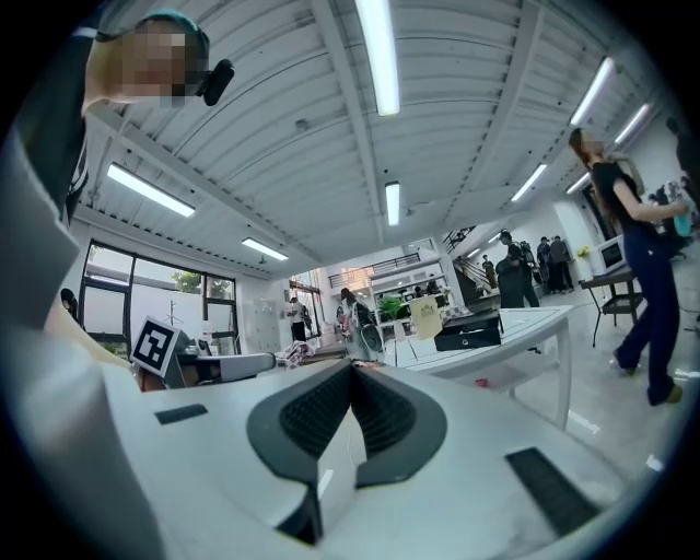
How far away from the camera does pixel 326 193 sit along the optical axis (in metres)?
2.49

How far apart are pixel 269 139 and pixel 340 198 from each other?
1482 millimetres

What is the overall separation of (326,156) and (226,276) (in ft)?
13.47

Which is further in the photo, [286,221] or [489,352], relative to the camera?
[286,221]

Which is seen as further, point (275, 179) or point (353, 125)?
point (275, 179)

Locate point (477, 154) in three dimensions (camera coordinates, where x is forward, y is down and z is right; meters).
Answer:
(1.943, -2.000, 2.118)

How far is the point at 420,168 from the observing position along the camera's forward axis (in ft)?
7.41

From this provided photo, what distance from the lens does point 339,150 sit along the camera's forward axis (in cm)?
176.7

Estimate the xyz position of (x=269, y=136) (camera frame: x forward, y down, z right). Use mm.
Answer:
(1361, -1508, -861)

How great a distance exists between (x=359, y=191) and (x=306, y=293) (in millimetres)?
3912

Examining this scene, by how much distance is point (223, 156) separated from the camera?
138.5 centimetres

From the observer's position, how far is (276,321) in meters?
4.59

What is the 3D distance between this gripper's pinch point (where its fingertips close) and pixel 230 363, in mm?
170

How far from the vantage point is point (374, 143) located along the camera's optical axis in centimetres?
174.6

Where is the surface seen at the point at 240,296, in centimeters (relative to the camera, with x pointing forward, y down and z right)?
(411.2, 60.0, -305.7)

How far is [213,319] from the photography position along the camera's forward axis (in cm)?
342.3

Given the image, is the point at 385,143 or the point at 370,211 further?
the point at 370,211

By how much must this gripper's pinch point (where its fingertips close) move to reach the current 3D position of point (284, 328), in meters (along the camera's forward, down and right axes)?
(4.794, 1.633, -2.033)

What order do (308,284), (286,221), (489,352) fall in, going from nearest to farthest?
(489,352) → (286,221) → (308,284)

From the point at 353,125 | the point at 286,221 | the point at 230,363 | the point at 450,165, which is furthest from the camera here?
the point at 286,221

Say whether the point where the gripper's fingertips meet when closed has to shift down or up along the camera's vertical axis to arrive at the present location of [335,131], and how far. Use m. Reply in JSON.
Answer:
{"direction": "up", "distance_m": 1.674}

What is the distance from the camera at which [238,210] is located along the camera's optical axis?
2.15m

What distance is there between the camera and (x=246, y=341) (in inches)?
148.98

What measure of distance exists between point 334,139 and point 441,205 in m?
2.91

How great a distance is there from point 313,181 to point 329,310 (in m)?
4.25

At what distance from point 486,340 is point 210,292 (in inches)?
197.25

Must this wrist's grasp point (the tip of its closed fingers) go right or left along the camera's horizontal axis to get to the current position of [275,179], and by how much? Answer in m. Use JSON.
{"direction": "left", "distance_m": 1.015}
